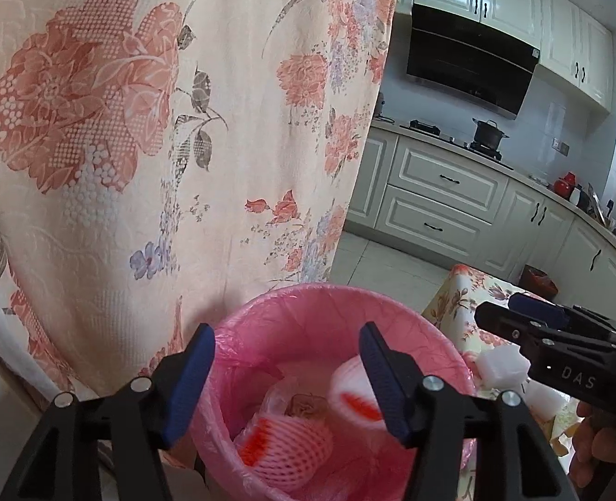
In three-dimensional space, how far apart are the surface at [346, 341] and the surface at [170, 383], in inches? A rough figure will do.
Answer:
~11in
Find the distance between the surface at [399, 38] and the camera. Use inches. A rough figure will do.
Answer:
~65in
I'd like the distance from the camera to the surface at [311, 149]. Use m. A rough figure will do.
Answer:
~0.33m
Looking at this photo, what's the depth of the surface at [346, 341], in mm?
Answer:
~338mm
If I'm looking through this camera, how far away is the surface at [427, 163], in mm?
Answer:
~1557mm
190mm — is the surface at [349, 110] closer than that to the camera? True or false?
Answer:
False
